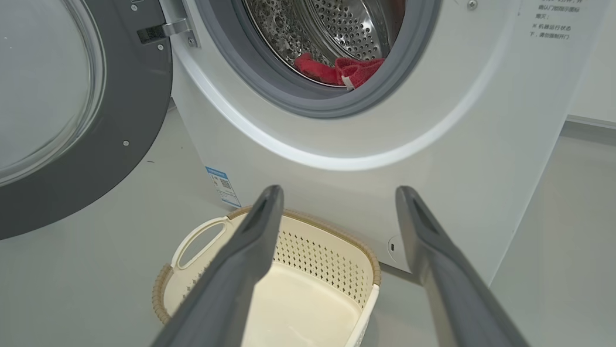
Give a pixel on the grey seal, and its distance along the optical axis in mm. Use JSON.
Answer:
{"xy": [280, 85], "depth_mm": 411}

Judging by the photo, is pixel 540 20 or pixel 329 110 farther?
pixel 329 110

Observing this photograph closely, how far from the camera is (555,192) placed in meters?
0.60

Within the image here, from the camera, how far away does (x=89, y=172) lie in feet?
1.26

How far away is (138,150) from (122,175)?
0.132 ft

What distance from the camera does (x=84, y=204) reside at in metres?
0.39

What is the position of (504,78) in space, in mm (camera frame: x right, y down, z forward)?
(169, -81, 233)

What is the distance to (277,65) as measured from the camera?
0.45 meters

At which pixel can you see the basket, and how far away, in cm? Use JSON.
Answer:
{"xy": [328, 250], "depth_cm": 44.8}

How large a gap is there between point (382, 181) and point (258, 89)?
0.712 ft

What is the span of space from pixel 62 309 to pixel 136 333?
18.2cm

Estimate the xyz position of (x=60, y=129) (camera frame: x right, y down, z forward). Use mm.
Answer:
(-290, -52, 347)

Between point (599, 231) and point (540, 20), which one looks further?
point (599, 231)

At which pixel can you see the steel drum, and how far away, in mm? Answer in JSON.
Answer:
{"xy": [333, 9], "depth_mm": 644}

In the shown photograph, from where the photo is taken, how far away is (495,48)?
0.764ft

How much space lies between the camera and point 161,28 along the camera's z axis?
0.39 metres

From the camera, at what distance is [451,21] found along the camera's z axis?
0.24 meters

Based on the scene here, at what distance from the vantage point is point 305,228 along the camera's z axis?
45.8 centimetres

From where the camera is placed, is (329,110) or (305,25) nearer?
(329,110)

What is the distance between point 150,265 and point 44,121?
0.36 m
